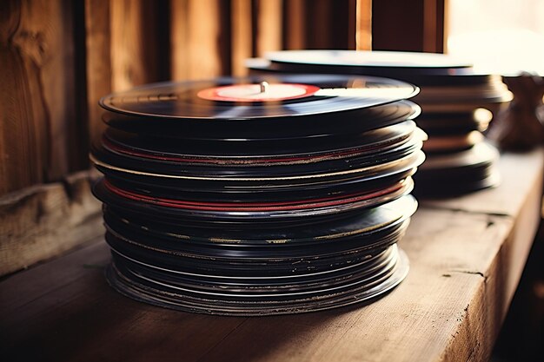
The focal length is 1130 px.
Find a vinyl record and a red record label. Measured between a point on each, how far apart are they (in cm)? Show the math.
Vinyl record: at (249, 207), depth ≈ 100.0 cm
Red record label: at (258, 92), depth ≈ 115.3 cm
Offset in the image plane ≈ 11.5 cm
Depth offset = 115.3 - 100.0 = 15.3 cm
Straight-line distance = √(offset in the image plane² + depth offset²) = √(11.5² + 15.3²) = 19.1 cm
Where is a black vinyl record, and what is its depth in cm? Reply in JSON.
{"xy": [259, 192], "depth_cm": 99.5}
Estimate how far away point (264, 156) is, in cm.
99.4
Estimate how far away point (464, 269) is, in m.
1.149
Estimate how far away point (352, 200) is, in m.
1.029
